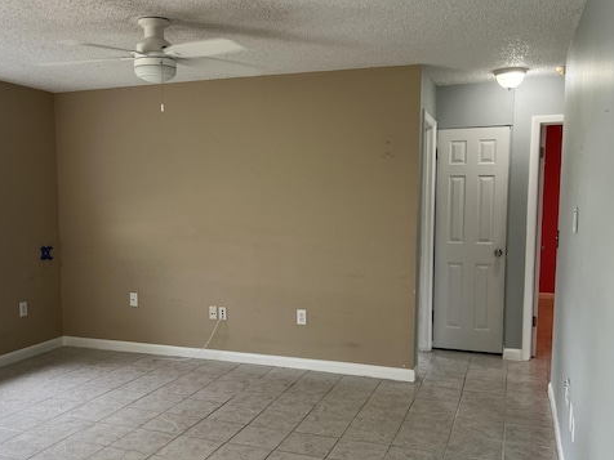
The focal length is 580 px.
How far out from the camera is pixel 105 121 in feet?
17.1

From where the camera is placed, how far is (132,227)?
522 cm

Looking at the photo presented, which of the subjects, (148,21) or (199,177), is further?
(199,177)

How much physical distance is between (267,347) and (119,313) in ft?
4.92

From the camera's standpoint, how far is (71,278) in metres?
5.43

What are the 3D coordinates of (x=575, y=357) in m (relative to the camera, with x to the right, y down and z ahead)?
(1.14, 0.54, 2.50)

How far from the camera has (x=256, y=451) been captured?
125 inches

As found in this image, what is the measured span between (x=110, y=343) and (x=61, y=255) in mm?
965

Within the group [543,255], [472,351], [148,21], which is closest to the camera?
[148,21]

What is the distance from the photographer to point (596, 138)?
2.16 metres

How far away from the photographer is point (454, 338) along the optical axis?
17.4ft

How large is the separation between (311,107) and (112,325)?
2.71m

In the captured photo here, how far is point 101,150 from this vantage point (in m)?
5.25

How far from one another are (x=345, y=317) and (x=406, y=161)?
1.30 m

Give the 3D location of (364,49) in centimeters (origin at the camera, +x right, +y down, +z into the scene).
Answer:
(37, -117, 386)

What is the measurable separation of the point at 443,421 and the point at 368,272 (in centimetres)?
130

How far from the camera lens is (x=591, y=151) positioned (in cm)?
232

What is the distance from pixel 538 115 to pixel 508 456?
2912 millimetres

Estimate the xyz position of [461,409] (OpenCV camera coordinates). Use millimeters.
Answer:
(1027, 1198, 3874)

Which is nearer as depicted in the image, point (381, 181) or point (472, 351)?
point (381, 181)

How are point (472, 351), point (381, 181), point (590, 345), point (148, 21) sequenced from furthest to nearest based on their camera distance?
point (472, 351)
point (381, 181)
point (148, 21)
point (590, 345)

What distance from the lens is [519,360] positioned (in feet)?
16.5

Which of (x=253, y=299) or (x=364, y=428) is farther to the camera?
(x=253, y=299)
